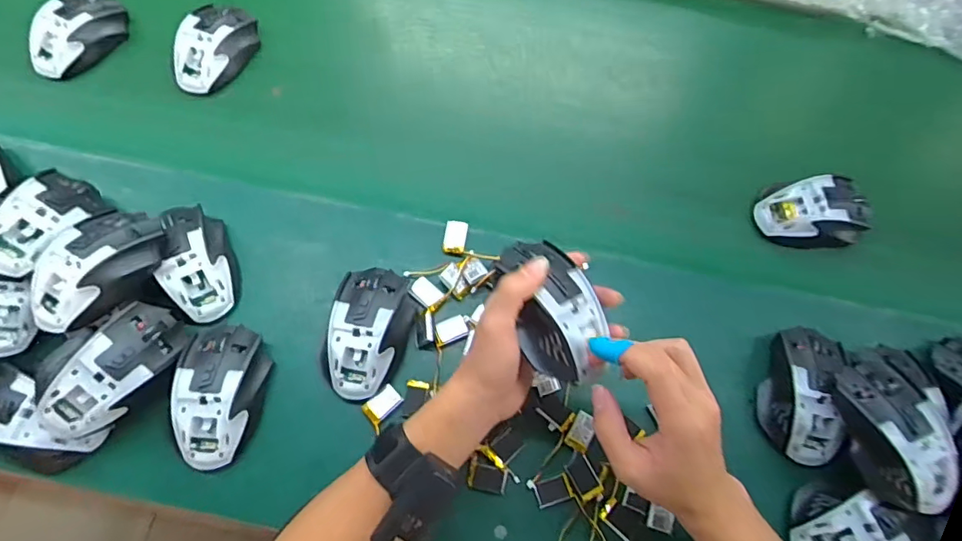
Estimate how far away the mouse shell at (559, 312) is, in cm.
40.1
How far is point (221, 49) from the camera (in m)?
0.587
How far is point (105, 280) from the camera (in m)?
0.438
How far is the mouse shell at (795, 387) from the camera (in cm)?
48.1
